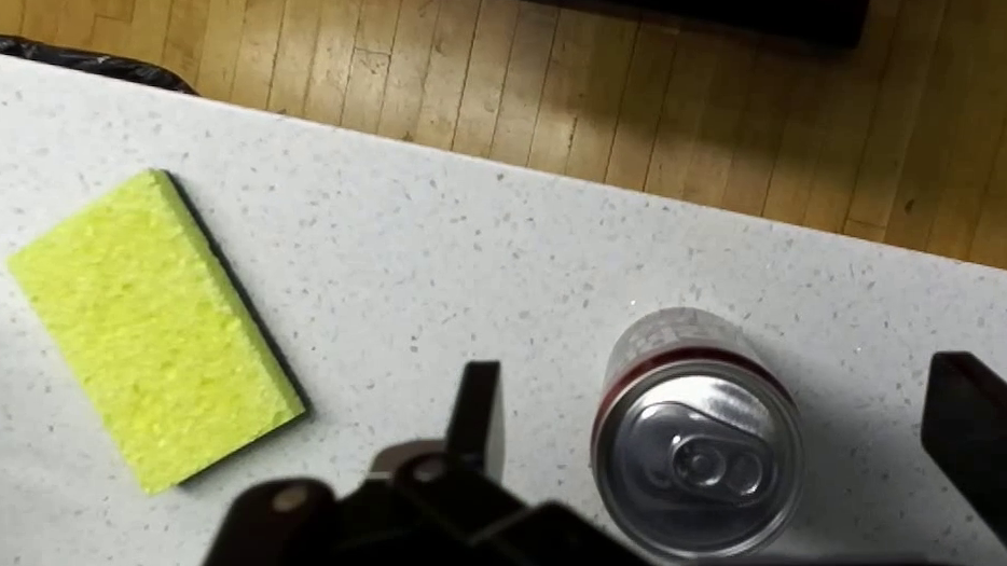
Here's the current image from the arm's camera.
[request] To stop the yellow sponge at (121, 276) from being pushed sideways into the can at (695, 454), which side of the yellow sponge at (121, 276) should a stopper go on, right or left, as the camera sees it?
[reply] right
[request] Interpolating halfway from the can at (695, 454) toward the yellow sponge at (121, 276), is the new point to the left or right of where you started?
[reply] left
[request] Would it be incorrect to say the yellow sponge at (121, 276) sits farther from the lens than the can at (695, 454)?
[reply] no
